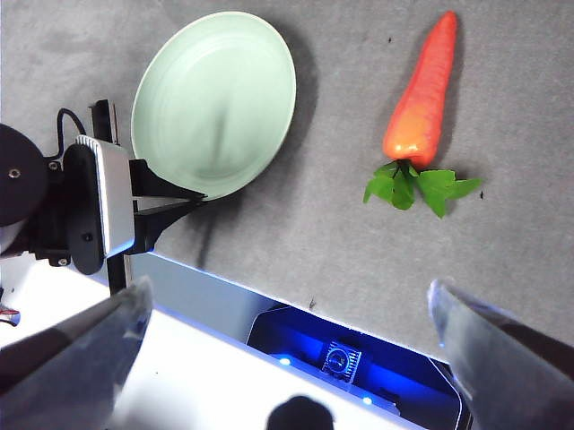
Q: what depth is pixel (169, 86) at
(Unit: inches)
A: 18.4 inches
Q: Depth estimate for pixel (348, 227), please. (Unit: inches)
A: 13.7 inches
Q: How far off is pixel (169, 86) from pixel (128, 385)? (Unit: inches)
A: 12.8 inches
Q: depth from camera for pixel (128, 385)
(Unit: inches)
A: 15.9 inches
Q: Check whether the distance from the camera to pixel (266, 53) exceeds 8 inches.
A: yes
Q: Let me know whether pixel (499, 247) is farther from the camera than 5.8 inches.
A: yes
